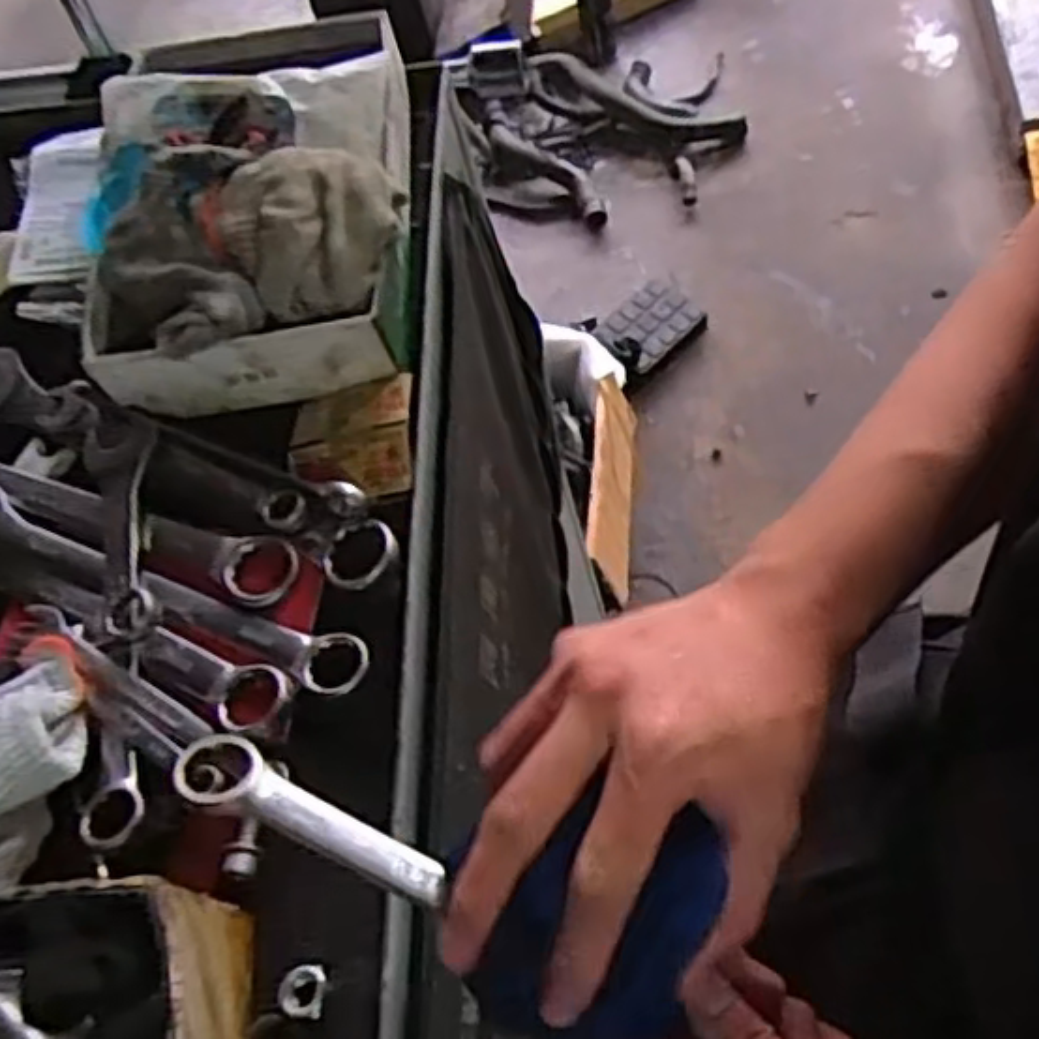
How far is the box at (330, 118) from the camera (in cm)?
54.1
